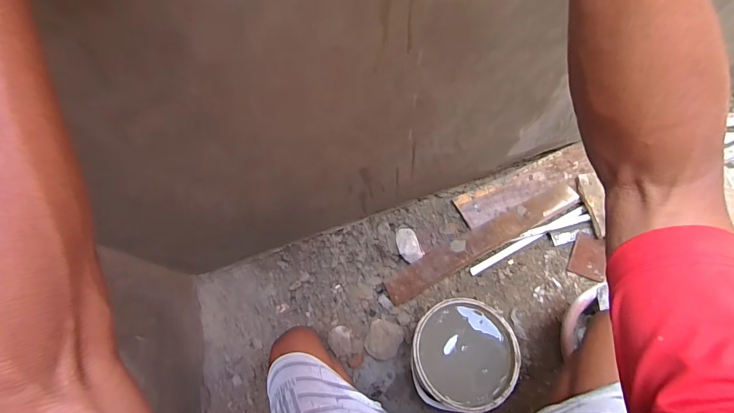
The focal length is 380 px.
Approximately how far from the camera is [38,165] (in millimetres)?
178

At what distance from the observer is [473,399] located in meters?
0.660

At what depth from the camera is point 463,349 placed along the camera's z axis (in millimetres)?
683

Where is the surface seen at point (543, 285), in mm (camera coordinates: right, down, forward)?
(394, 177, 843)

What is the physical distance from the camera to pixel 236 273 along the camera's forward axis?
88.9 centimetres

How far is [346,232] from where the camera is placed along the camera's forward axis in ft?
2.988

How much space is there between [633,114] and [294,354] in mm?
599

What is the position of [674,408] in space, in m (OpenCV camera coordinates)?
(0.177, 0.116, 0.217)

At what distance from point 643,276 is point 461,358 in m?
0.491

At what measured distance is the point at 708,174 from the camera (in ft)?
0.810

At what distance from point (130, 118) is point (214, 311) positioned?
23.32 inches

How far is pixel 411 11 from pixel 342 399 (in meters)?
0.555

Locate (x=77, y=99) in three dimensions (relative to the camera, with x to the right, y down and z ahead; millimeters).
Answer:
(-268, -99, 349)

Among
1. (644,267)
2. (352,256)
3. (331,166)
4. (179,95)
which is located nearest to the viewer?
(644,267)

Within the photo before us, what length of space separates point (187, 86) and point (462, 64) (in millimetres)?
341

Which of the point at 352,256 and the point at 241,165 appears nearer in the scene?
the point at 241,165

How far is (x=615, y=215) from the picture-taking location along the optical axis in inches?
11.02

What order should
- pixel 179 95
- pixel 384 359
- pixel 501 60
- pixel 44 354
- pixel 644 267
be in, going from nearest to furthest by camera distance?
pixel 44 354, pixel 644 267, pixel 179 95, pixel 501 60, pixel 384 359

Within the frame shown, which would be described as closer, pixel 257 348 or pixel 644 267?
pixel 644 267

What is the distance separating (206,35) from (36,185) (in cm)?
21.2

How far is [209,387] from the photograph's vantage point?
81.1 centimetres

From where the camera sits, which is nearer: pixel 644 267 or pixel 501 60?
pixel 644 267

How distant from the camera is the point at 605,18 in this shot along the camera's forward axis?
22.3 cm
